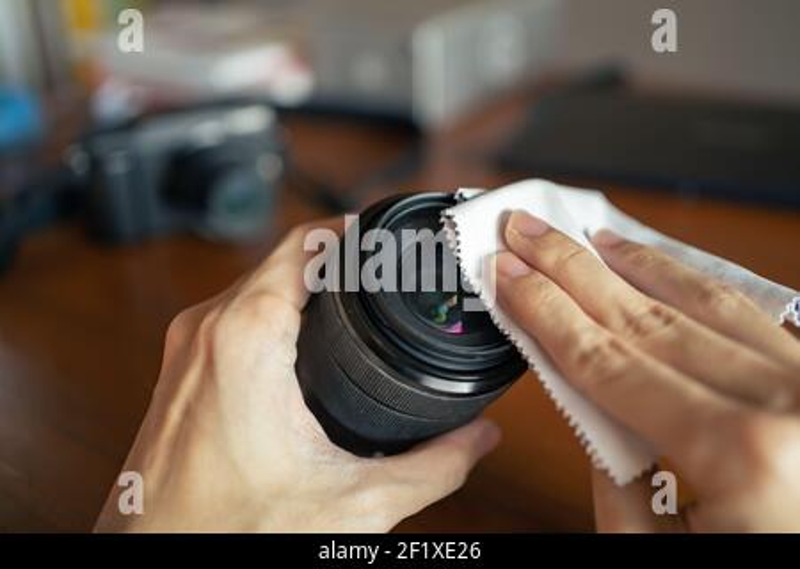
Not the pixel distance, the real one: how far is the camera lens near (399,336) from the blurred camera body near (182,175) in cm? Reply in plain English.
About 29.2 centimeters apart.

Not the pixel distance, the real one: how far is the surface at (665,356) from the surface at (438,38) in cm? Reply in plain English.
About 43.2 centimeters apart.

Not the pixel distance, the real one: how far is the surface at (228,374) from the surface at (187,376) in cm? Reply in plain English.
About 2.0 centimeters apart.

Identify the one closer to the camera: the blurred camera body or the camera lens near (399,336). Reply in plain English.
The camera lens, by the look of it.

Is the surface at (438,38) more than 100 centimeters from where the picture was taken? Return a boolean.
false

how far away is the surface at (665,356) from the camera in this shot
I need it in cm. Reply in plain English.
Looks like 47.8 centimeters.

